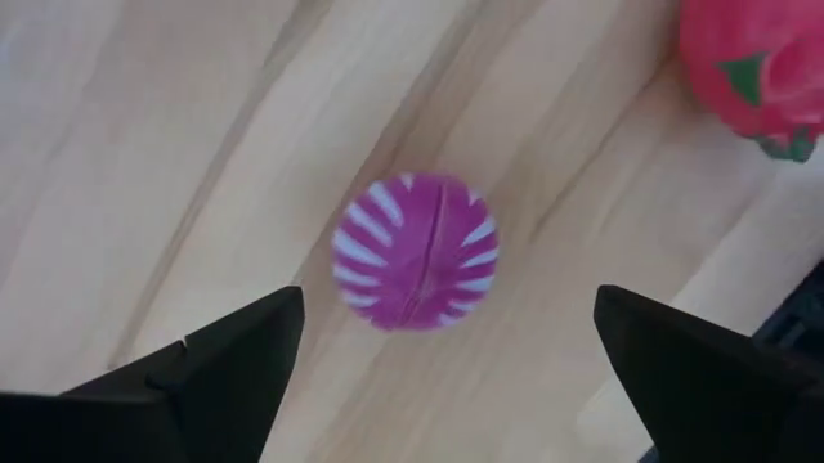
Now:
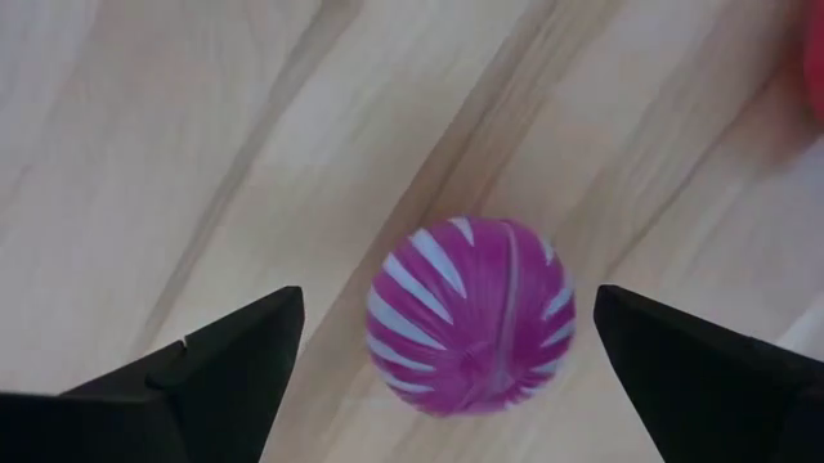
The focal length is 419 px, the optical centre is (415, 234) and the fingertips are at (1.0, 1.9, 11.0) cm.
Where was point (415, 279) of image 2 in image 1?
[367, 216]
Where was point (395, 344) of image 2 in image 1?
[353, 268]
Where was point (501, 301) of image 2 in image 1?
[432, 231]
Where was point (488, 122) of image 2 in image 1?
[438, 92]
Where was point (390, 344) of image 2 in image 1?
[349, 269]
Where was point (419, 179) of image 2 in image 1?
[380, 143]
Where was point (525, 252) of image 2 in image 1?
[452, 196]
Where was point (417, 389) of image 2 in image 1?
[368, 302]
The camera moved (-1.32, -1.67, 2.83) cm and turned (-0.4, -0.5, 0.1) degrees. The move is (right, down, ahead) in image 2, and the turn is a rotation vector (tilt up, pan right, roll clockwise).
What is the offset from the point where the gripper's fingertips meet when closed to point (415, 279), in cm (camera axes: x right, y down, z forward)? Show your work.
Match in image 1: (367, 216)
Lens distortion: small
With the camera's turn undone = (367, 216) rotated by (0.4, 0.5, -0.1) degrees = (371, 213)
Shift in y = 213 - 279 = -66 px
Pixels from centre = 213 - 234 = -21 px
Depth = (focal length * move down - pixels from centre * move ahead) / shift = (419 * (-1.67) - (-21) * 2.83) / (-66) = (-699.73 - (-59.43)) / (-66) = -640.3 / (-66) = 9.7 cm
Right of the camera = (x - centre x) * depth / focal length = (415 - 415) * 9.7 / 419 = 0.0 cm
Down from the camera = (y - centre y) * depth / focal length = (279 - 234) * 9.7 / 419 = 1.0 cm
Offset = (right, down, depth) - fingertips = (0.0, 1.0, 9.7) - (1.0, 1.9, 11.0) = (-1.0, -0.9, -1.3) cm
Between the fingers? maybe
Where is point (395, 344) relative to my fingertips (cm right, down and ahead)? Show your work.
Match in image 1: (353, 268)
Lens distortion: small
With the camera's turn undone = (353, 268) rotated by (0.4, 0.5, -0.1) degrees = (357, 265)
Shift in y = 265 - 344 = -79 px
Pixels from centre = 265 - 234 = 31 px
Depth = (focal length * move down - pixels from centre * move ahead) / shift = (419 * (-1.67) - 31 * 2.83) / (-79) = (-699.73 - 87.73) / (-79) = -787.46 / (-79) = 10.0 cm
Right of the camera = (x - centre x) * depth / focal length = (395 - 415) * 10.0 / 419 = -0.5 cm
Down from the camera = (y - centre y) * depth / focal length = (344 - 234) * 10.0 / 419 = 2.6 cm
Offset = (right, down, depth) - fingertips = (-0.5, 2.6, 10.0) - (1.0, 1.9, 11.0) = (-1.5, 0.7, -1.0) cm
Between the fingers? yes
